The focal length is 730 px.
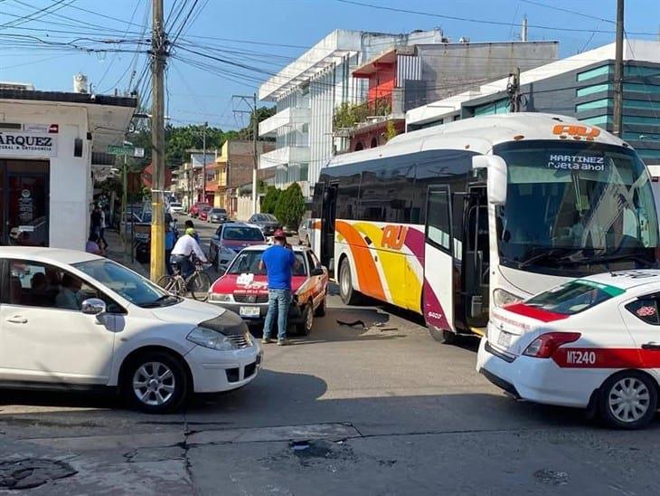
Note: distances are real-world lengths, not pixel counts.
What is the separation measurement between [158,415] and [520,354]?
12.3 ft

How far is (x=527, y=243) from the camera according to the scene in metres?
9.98

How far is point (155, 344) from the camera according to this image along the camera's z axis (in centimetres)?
747

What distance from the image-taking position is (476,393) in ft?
28.9

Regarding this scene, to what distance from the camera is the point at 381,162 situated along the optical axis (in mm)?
15570

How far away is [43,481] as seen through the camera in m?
5.57

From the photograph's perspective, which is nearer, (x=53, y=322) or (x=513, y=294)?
(x=53, y=322)

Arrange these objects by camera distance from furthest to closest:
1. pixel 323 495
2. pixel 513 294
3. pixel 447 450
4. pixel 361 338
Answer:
pixel 361 338
pixel 513 294
pixel 447 450
pixel 323 495

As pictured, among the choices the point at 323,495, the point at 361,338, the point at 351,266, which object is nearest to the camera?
the point at 323,495

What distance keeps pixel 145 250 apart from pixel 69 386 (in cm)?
1988

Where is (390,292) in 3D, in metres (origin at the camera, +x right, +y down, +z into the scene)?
(1.20, 0.89, 14.59)

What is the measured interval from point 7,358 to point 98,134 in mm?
16797

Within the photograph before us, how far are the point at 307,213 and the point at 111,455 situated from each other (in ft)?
149

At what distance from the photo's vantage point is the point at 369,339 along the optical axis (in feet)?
42.3

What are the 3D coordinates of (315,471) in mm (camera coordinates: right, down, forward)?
(-113, 1799, 5895)

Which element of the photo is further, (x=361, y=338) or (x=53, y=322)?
(x=361, y=338)

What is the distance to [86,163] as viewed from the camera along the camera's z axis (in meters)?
17.8

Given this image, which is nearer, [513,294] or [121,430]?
[121,430]

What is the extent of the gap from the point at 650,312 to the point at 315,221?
1359 centimetres

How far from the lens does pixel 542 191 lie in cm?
1017

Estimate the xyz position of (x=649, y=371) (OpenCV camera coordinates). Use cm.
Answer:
(316, 122, 722)

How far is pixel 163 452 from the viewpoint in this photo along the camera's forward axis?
6.31 meters

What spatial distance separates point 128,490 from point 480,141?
7.57 metres
